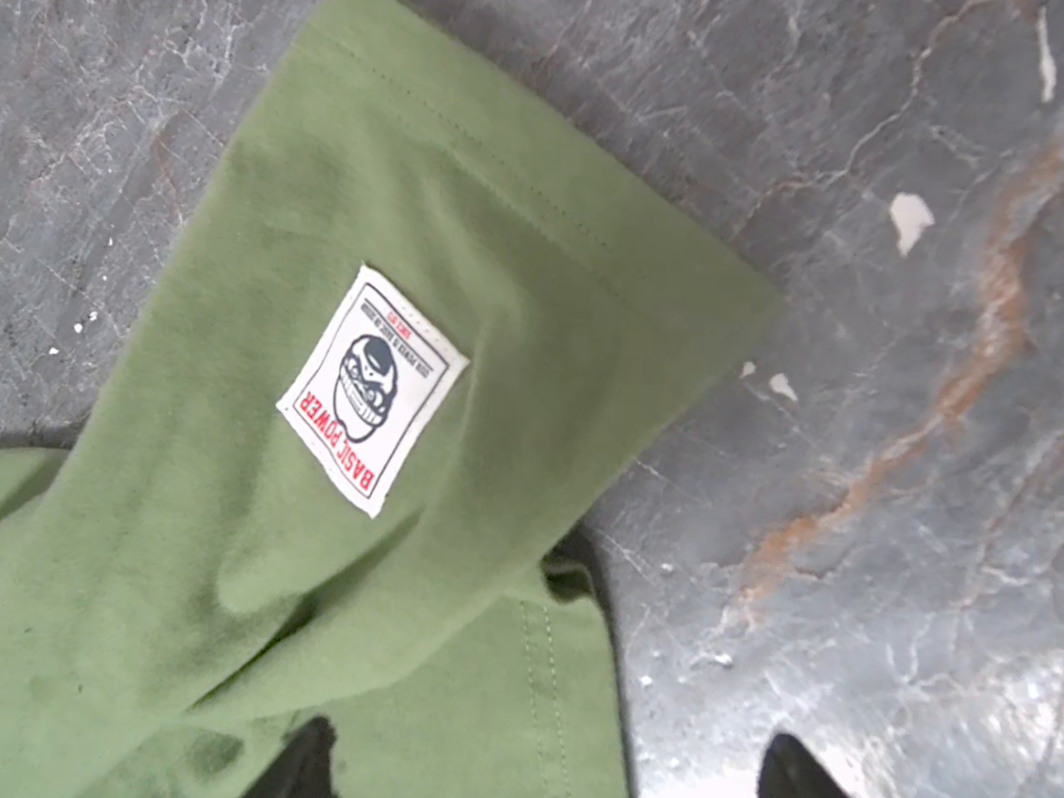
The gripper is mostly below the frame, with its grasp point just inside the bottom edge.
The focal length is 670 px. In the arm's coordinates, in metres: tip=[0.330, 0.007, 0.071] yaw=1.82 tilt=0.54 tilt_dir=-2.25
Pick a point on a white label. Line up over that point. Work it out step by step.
White label: pixel (373, 385)
Where the gripper would land: (656, 608)
Error right in the image ≈ -0.066 m
Error up in the image ≈ 0.047 m
Image right, in the arm's axes = (cos(yaw), sin(yaw)) = (cos(1.82), sin(1.82)) = (-0.247, 0.969)
Image up, in the arm's axes = (-sin(yaw), cos(yaw)) = (-0.969, -0.247)
Move = error right × image right + error up × image up = -0.066 × (-0.247, 0.969) + 0.047 × (-0.969, -0.247) = (-0.029, -0.076) m
Target = tip + move = (0.330, 0.007) + (-0.029, -0.076) = (0.301, -0.069) m
Distance to move = √((-0.029)² + (-0.076)²) = 0.081 m
Already lined up (within 0.02 m)? 0.081 ≥ 0.02, so no
